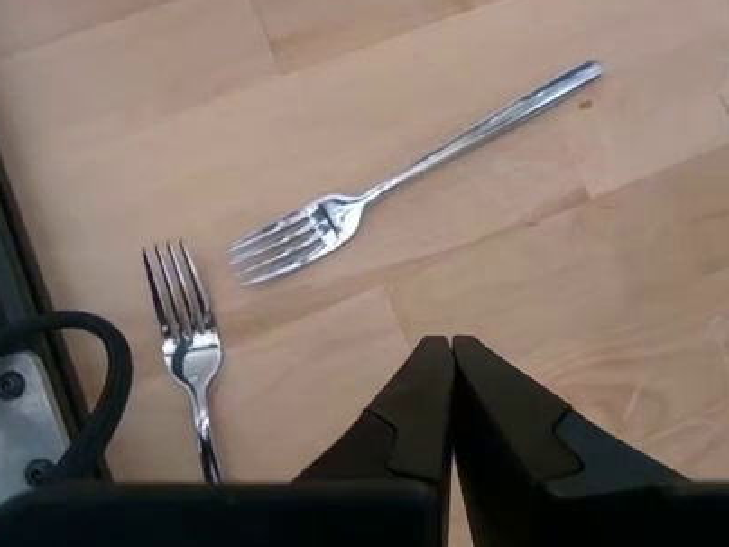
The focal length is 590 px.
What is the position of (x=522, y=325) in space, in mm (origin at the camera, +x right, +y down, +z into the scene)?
(62, 20, 227)

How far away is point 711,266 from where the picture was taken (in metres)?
0.23

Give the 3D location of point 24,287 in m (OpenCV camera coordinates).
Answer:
(-0.119, 0.005, 0.209)

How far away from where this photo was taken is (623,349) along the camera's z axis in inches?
8.91

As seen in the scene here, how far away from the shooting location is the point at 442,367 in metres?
0.09

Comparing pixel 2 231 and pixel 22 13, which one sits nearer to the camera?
pixel 2 231

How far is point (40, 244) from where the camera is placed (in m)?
0.23

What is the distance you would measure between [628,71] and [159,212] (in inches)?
7.94

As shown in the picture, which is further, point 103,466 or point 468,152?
point 468,152

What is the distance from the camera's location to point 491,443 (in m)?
0.07

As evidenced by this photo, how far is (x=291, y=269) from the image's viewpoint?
22.7cm

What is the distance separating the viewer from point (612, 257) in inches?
9.09

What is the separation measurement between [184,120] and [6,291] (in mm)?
90

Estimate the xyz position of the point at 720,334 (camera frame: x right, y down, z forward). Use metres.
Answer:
(0.143, 0.025, 0.228)

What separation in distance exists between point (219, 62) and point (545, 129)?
5.36 inches

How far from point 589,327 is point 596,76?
10.5 cm

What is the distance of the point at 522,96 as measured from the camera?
23.8cm

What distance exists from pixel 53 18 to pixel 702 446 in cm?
31.0

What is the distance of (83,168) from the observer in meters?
0.23

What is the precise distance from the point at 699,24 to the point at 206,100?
0.21 m
